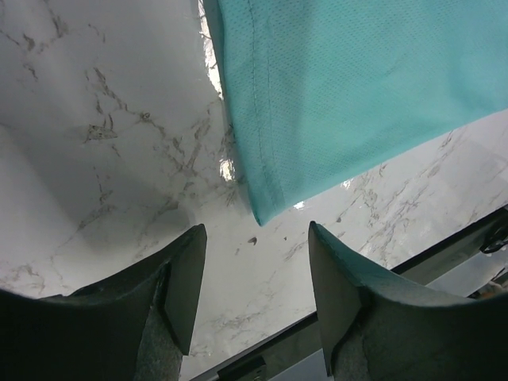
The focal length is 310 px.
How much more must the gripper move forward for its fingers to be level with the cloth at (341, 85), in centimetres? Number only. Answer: 4
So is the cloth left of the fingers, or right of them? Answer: right
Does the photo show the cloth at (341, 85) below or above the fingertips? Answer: above
